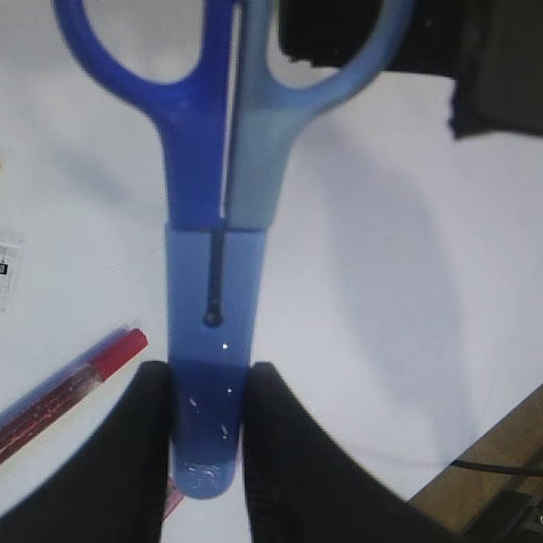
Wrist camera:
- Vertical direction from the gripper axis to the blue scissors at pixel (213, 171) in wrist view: Up
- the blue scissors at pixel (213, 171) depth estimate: 90 millimeters
